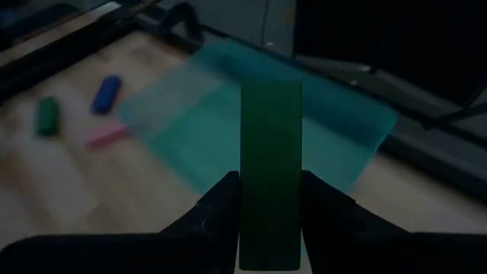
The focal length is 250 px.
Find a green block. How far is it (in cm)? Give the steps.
Pixel: (271, 129)
Endpoints: (241, 175), (300, 176)
Apparent size = √((300 − 241)² + (176 − 175)²) = 59 px
Real size ≈ 2.2 cm
Depth = focal length × real size / apparent size = 250 × 2.2 / 59 = 9.3 cm
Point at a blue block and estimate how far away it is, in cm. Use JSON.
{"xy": [105, 97], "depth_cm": 37.7}
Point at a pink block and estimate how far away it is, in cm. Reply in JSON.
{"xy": [103, 135], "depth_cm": 33.4}
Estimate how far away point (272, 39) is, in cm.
193.3
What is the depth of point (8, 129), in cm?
37.3
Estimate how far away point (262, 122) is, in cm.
9.4
